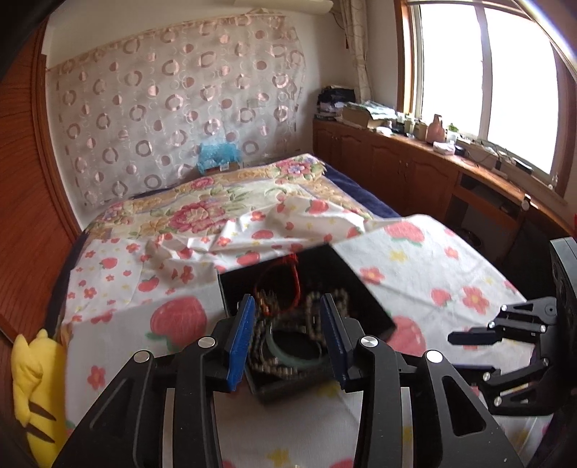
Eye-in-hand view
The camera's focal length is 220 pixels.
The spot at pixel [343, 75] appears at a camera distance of 1727mm.
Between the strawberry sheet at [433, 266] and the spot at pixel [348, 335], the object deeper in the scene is the strawberry sheet at [433, 266].
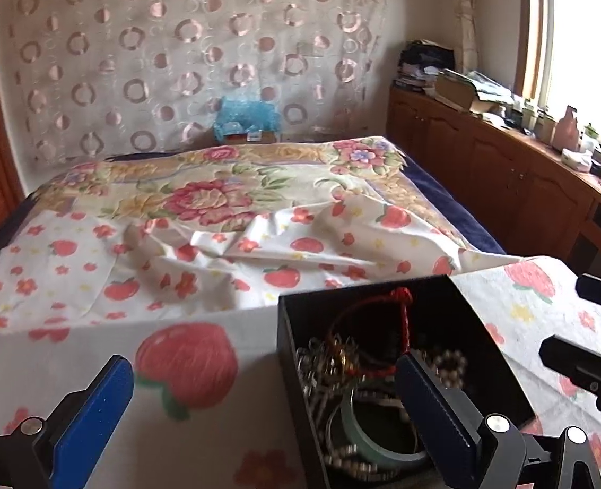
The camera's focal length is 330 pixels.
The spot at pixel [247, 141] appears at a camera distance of 1692mm.
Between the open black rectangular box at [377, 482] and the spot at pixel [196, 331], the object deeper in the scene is the spot at pixel [196, 331].
